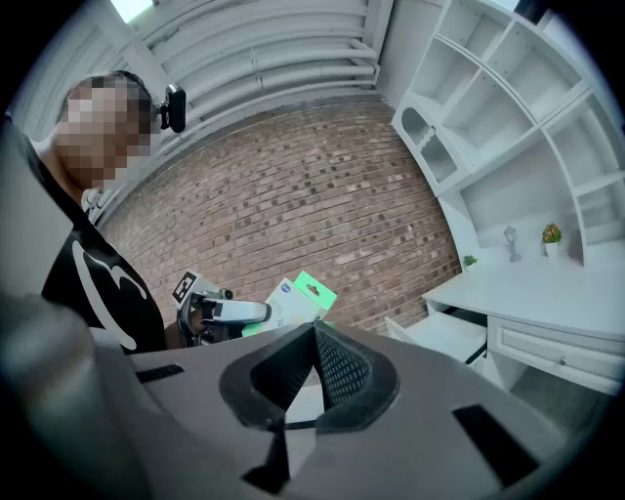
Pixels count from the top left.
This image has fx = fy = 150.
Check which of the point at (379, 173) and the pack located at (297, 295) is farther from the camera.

the point at (379, 173)

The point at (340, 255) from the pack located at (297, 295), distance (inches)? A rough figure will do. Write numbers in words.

twenty-seven inches

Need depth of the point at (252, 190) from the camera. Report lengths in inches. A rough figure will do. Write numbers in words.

thirty-six inches

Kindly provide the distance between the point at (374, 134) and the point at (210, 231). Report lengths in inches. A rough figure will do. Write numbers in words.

fifty-six inches

